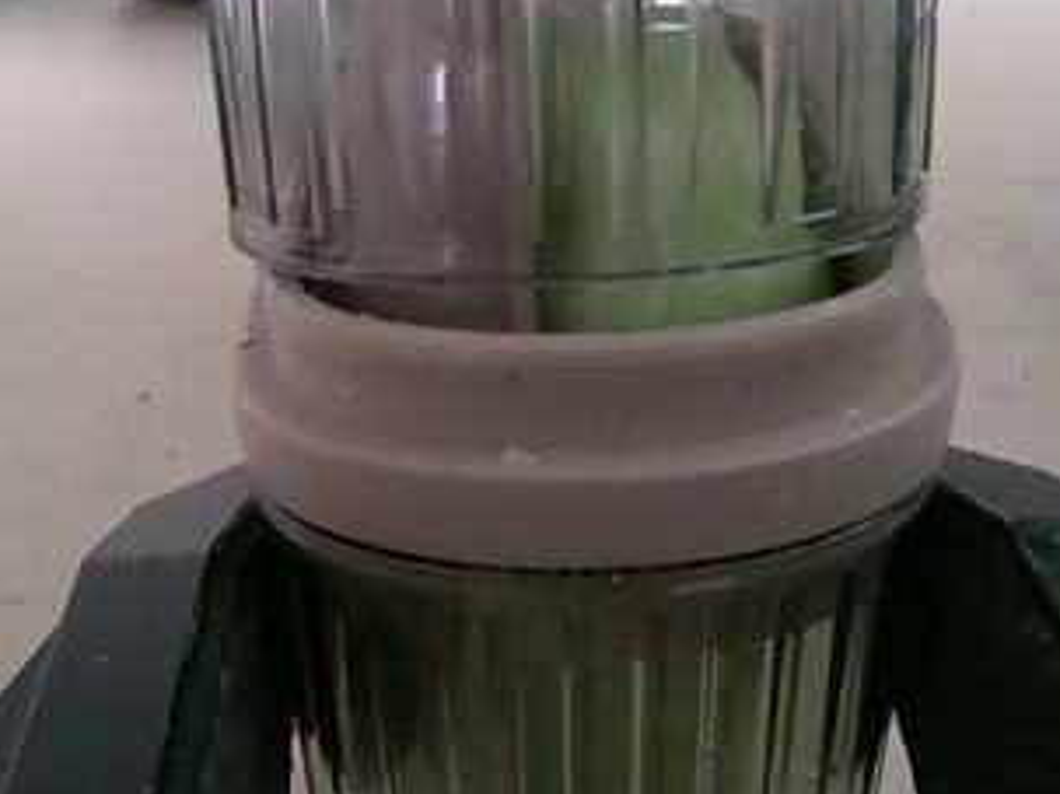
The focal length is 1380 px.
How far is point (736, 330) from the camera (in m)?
0.068
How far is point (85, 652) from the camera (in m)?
0.067
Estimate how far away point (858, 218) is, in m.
0.072
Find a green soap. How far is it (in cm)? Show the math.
Pixel: (697, 246)
Edge pixels: (685, 19), (685, 323)
Span in the image = 323 - 19 = 304 px
Real span ≈ 1.5 cm
Depth = focal length × real span / span in the image = 1380 × 1.5 / 304 = 6.8 cm
